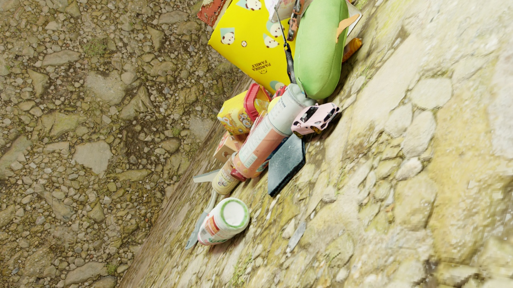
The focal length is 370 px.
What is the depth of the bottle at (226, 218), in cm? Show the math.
Opposite edges: (202, 244), (244, 202)
Real size across the line of sight ≈ 12.2 cm
Size in pixels = √((244 - 202)² + (244 - 202)²) = 59 px
Depth = focal length · real size / size in pixels = 370 · 12.2 / 59 = 76.5 cm
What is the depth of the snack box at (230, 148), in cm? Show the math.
Opposite edges: (234, 137), (218, 160)
Real size across the line of sight ≈ 8.1 cm
Size in pixels = √((234 - 218)² + (160 - 137)²) = 28 px
Depth = focal length · real size / size in pixels = 370 · 8.1 / 28 = 107.0 cm
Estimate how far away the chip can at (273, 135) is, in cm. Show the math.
Opposite edges: (302, 92), (239, 173)
Real size across the line of sight ≈ 20.9 cm
Size in pixels = √((302 - 239)² + (173 - 92)²) = 103 px
Depth = focal length · real size / size in pixels = 370 · 20.9 / 103 = 75.1 cm
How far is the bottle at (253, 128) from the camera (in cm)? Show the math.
Opposite edges: (263, 110), (240, 181)
Real size across the line of sight ≈ 17.9 cm
Size in pixels = √((263 - 240)² + (181 - 110)²) = 75 px
Depth = focal length · real size / size in pixels = 370 · 17.9 / 75 = 88.3 cm
